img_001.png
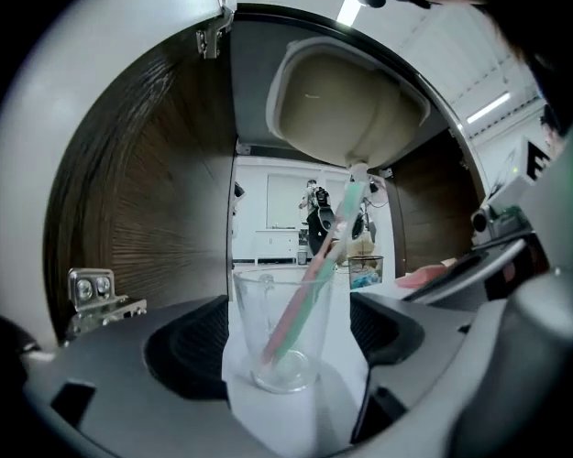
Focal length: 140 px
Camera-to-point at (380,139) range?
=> 29.3 cm
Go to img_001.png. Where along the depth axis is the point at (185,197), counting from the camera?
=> 15.0 cm
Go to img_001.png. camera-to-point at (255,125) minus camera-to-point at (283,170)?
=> -366.8 cm
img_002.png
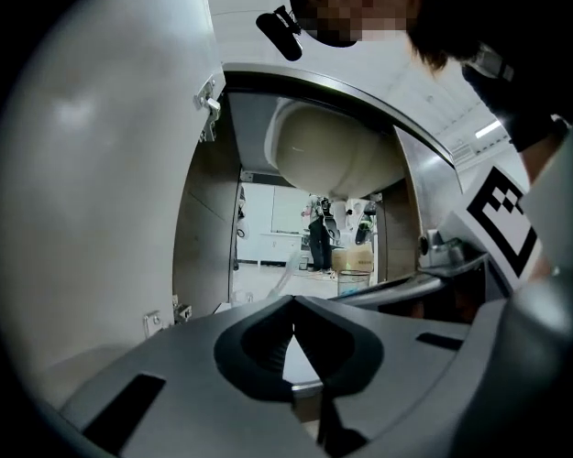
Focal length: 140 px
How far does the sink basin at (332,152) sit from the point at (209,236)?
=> 36.9 cm
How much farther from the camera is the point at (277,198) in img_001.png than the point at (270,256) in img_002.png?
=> 78.7 cm
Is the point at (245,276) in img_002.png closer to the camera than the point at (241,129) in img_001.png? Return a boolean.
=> false
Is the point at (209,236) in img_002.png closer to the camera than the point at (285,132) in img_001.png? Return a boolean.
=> true
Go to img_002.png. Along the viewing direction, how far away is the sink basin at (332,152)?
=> 32.5 cm
